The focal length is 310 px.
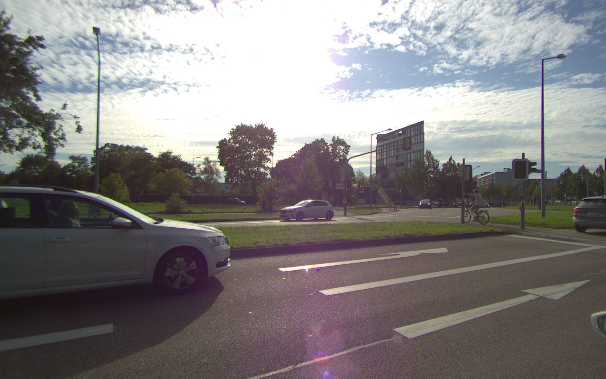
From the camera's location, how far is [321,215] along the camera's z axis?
74.7 feet

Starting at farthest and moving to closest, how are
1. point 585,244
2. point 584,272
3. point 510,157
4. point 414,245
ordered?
point 510,157
point 585,244
point 414,245
point 584,272

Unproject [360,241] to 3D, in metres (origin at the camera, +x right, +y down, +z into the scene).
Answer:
(1.59, 1.36, 8.90)

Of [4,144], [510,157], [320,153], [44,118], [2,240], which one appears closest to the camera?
[2,240]

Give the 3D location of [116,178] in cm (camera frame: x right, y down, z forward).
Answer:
(-3193, -213, 5263)

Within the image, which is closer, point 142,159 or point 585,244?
point 585,244

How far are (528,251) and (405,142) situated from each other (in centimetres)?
1751

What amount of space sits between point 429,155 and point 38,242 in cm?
7986

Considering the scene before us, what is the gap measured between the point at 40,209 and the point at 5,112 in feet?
52.6

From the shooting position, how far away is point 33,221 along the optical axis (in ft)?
14.2

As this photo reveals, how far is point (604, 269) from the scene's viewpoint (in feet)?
20.7

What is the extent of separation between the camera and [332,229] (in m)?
10.6

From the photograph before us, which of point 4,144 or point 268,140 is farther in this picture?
point 268,140

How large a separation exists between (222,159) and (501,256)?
75.0 metres

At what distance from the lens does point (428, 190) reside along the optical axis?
7414 centimetres

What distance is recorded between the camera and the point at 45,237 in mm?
3682

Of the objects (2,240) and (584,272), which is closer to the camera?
(2,240)

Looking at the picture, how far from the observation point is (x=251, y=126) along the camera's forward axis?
7762 centimetres

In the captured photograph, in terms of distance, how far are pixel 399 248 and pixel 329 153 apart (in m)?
63.8

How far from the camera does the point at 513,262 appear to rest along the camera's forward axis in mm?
6818

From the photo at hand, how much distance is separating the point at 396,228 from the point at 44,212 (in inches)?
378

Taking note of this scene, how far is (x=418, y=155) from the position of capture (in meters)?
76.9

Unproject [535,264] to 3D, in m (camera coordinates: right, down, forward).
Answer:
(4.94, 1.51, 6.67)
